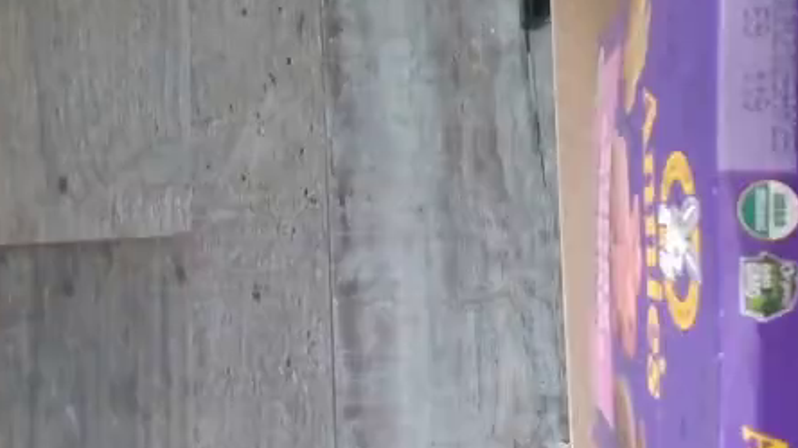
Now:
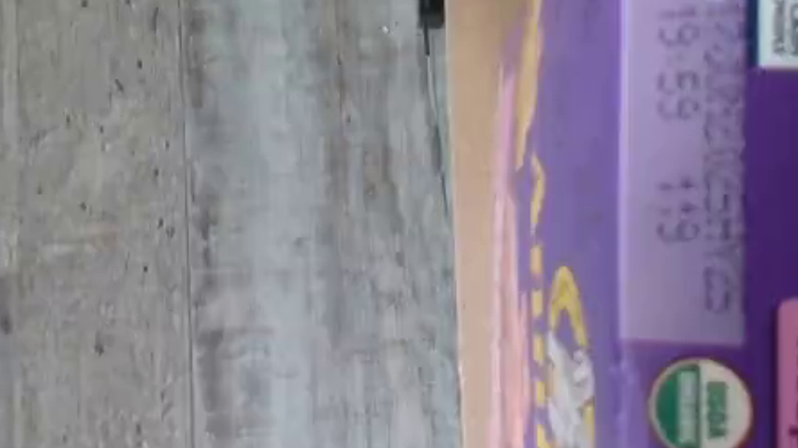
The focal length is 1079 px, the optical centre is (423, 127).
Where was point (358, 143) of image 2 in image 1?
[470, 127]
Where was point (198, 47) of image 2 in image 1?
[337, 47]
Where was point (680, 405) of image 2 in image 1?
[756, 208]
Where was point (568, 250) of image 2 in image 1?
[678, 139]
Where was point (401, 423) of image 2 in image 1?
[507, 363]
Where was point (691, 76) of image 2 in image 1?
[763, 10]
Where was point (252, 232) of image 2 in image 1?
[382, 201]
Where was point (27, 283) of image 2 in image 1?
[198, 241]
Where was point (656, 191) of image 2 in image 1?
[742, 80]
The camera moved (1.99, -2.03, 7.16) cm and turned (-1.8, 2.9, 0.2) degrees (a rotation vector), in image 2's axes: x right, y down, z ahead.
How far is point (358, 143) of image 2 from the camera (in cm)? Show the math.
In image 1: (470, 127)
Lens distortion: small
Without the rotation = (470, 127) rotated by (1.8, -2.9, -0.2) degrees = (415, 93)
Parallax in x = 415 - 358 = 57 px
Pixels from centre = 415 - 423 = -8 px
Depth = (focal length * move right - pixels from centre * move ahead) / parallax = (1079 * 1.99 - (-8) * 7.16) / 57 = (2147.21 - (-57.28)) / 57 = 2204.49 / 57 = 38.7 cm
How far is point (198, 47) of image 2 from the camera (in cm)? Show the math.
In image 1: (337, 47)
Lens distortion: small
Without the rotation = (337, 47) rotated by (1.8, -2.9, -0.2) degrees = (281, 13)
Parallax in x = 281 - 198 = 83 px
Pixels from centre = 281 - 423 = -142 px
Depth = (focal length * move right - pixels from centre * move ahead) / parallax = (1079 * 1.99 - (-142) * 7.16) / 83 = (2147.21 - (-1016.72)) / 83 = 3163.93 / 83 = 38.1 cm
